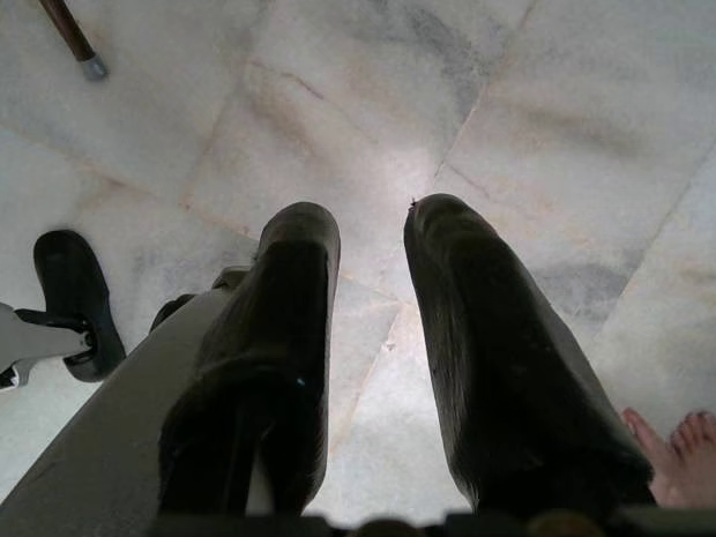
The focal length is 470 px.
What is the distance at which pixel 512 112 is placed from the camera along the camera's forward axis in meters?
0.617

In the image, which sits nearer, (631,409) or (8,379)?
(8,379)

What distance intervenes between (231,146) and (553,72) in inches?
17.18

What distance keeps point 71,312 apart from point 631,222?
74.5 centimetres

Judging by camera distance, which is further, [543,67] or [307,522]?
[543,67]

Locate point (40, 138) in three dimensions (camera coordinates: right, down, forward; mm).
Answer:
(-389, -160, 572)

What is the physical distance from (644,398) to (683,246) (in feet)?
0.750

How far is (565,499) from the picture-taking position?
65 millimetres

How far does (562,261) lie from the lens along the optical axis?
0.652m

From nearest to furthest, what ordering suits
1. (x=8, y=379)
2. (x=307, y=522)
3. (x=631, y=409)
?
(x=307, y=522) → (x=8, y=379) → (x=631, y=409)

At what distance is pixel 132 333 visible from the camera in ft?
1.957

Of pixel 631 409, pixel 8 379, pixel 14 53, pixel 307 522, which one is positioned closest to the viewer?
pixel 307 522

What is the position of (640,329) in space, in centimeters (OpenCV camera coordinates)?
(40.9, 8.9, 67.4)

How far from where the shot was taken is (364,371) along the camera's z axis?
2.114 ft

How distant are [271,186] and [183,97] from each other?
0.161 meters

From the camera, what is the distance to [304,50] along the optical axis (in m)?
0.577

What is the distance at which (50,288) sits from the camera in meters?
0.564

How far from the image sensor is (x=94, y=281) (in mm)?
574

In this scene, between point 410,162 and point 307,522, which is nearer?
point 307,522

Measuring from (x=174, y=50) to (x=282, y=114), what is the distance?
6.09 inches

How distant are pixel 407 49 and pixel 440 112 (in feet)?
0.293

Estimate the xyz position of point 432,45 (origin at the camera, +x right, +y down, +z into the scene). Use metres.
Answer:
(0.095, -0.283, 0.588)

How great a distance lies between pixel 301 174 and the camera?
0.610 metres
